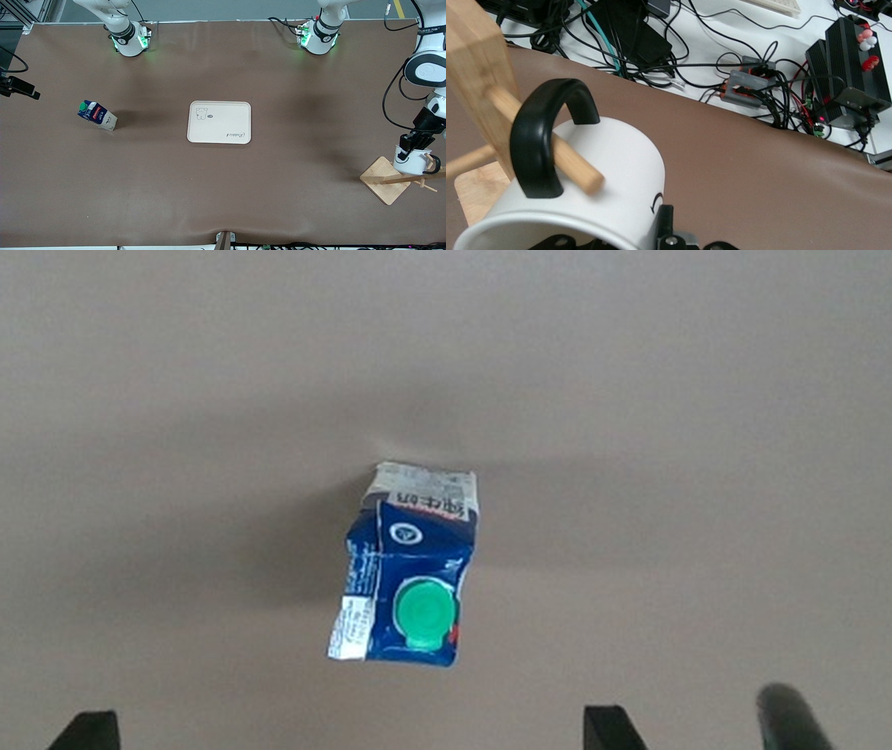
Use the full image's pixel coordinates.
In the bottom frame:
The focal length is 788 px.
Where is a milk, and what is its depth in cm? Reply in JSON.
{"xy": [410, 594], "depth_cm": 40.6}
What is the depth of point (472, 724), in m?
0.641
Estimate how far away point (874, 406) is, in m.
0.581
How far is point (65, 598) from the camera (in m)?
0.634
